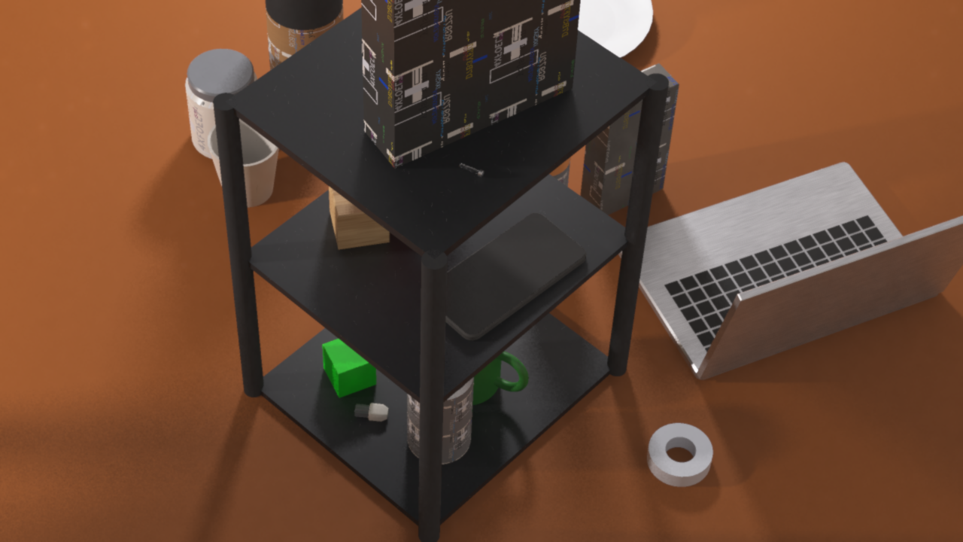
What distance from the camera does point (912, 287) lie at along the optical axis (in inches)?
84.94

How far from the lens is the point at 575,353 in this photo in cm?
214.8

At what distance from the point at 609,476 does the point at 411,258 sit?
0.323 m

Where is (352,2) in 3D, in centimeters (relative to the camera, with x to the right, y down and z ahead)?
(-16.1, -33.6, 249.1)

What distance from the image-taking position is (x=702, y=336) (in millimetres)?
2162

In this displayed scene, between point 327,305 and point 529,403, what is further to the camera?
point 529,403

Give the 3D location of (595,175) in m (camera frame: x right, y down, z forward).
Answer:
(0.128, -0.108, 2.237)

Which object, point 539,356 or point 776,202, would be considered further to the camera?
point 776,202

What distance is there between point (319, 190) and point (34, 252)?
0.328 meters

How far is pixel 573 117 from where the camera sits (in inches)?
69.84

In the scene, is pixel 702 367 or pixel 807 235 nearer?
pixel 702 367

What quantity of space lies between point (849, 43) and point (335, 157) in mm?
959

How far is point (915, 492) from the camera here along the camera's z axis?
206.0 cm

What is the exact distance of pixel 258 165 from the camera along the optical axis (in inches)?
86.94

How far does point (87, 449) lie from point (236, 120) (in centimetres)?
46.3

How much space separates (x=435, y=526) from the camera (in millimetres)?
1980

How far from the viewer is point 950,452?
2.092m

